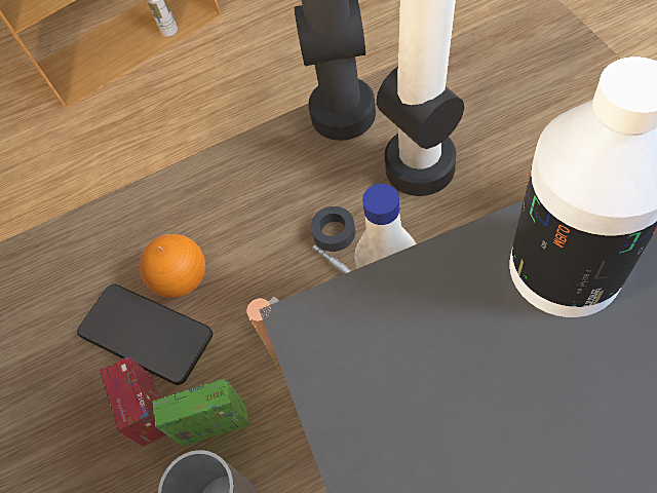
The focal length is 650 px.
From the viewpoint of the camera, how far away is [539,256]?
1.135 feet

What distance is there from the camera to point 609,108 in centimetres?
26.3

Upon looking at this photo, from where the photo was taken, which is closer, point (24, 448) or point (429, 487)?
point (429, 487)

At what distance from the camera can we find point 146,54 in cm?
192.4

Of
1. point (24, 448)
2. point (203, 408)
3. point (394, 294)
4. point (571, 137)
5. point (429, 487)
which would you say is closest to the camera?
point (571, 137)

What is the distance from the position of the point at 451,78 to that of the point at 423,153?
193 millimetres

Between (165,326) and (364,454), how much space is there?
445 millimetres

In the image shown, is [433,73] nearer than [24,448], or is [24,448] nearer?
[433,73]

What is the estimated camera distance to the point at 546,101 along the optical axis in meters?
0.854

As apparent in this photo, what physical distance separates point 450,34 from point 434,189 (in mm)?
213

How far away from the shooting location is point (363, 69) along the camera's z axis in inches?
70.54

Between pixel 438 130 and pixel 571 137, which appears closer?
pixel 571 137

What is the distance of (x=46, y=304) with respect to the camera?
31.31 inches

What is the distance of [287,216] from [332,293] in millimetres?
414

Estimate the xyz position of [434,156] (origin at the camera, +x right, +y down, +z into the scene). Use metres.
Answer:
(0.126, -0.107, 0.772)

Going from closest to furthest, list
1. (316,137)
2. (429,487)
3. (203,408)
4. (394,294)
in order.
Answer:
1. (429,487)
2. (394,294)
3. (203,408)
4. (316,137)

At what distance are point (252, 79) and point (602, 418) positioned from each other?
1619 millimetres

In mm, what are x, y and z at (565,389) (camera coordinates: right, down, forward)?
(132, 80, 362)

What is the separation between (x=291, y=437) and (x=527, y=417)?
0.368 m

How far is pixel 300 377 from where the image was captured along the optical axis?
15.17 inches

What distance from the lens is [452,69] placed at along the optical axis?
90.3 centimetres

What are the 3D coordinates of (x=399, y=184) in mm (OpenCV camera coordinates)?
(87, -76, 795)

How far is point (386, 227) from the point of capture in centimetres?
54.6
